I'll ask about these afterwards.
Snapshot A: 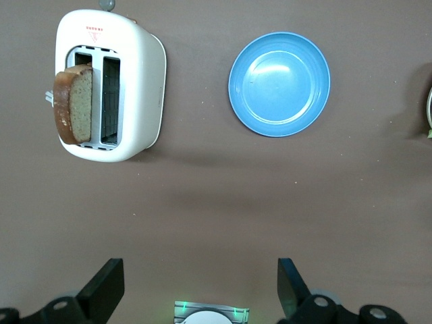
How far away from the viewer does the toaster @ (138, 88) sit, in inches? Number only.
15.4
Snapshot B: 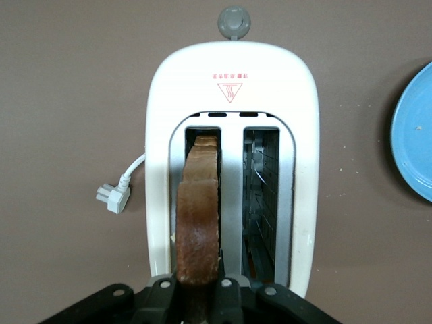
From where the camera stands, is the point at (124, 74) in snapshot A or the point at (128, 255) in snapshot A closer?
point at (124, 74) in snapshot A
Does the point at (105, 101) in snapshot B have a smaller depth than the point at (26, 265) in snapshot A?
yes
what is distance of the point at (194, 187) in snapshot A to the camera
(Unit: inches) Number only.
23.4
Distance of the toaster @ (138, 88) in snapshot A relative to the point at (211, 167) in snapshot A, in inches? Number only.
9.7
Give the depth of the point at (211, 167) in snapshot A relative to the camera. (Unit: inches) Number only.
22.9
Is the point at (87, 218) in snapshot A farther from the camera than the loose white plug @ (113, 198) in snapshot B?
yes
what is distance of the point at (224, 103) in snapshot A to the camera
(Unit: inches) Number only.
21.4
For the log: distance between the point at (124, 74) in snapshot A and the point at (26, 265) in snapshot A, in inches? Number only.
23.2
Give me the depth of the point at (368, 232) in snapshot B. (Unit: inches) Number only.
13.9
